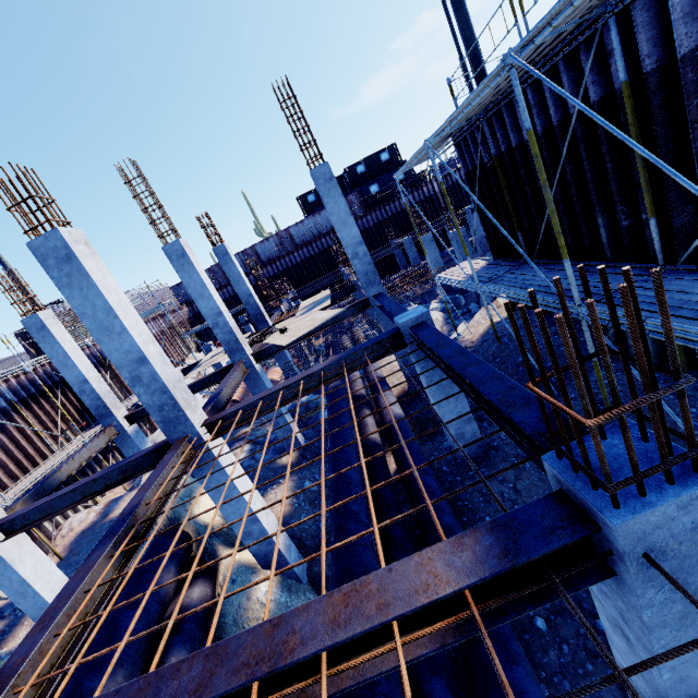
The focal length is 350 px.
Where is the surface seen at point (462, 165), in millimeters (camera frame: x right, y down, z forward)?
(3579, -5772, 10961)

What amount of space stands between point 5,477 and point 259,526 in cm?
1282

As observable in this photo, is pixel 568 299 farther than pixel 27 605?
No

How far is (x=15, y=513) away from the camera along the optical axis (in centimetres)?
737

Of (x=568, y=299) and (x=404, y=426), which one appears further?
(x=404, y=426)

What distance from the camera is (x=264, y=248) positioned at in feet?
119

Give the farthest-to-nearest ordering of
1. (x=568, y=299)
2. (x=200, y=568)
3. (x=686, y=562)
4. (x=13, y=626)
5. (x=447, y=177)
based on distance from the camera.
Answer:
1. (x=447, y=177)
2. (x=13, y=626)
3. (x=568, y=299)
4. (x=200, y=568)
5. (x=686, y=562)

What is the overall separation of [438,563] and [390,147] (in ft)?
137

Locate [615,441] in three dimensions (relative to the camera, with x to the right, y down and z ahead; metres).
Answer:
(1.64, 0.57, 2.15)

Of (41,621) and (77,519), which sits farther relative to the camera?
(77,519)

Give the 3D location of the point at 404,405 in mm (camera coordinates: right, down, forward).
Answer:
(1909, 1946, 12094)

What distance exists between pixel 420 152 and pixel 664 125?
6076mm

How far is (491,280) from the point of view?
31.9ft

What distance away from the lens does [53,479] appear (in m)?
9.24

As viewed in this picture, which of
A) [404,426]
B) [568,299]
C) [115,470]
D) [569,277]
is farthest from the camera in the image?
[404,426]

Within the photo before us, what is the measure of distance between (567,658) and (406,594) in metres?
3.98

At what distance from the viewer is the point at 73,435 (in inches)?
667

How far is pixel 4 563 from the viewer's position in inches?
286

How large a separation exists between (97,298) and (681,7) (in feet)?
29.9

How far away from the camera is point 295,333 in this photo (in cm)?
1146

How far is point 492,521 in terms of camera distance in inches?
87.0

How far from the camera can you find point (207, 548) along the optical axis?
8.41 meters

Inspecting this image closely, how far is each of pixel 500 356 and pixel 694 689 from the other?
8395 millimetres
